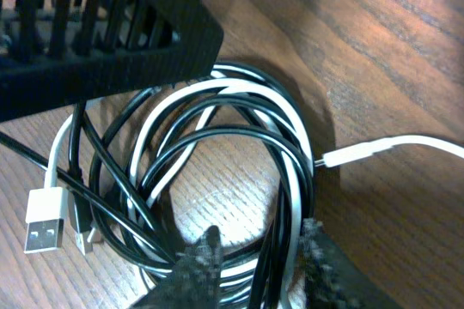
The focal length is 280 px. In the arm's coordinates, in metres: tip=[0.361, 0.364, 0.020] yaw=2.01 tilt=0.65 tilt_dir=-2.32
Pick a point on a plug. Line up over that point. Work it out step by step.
Plug: pixel (50, 200)
Where the gripper would land: (262, 250)
Error right in the picture ≈ -0.095 m
Error up in the picture ≈ 0.018 m
Picture right, in the arm's axes = (cos(yaw), sin(yaw)) = (cos(2.01), sin(2.01)) = (-0.425, 0.905)
Picture up, in the arm's axes = (-sin(yaw), cos(yaw)) = (-0.905, -0.425)
Move = error right × picture right + error up × picture up = -0.095 × (-0.425, 0.905) + 0.018 × (-0.905, -0.425) = (0.024, -0.094) m
Target = tip + move = (0.361, 0.364) + (0.024, -0.094) = (0.385, 0.270) m
Length of the move = √(0.024² + (-0.094)²) = 0.097 m
Lined up before moving (within 0.02 m)? 0.097 ≥ 0.02, so no
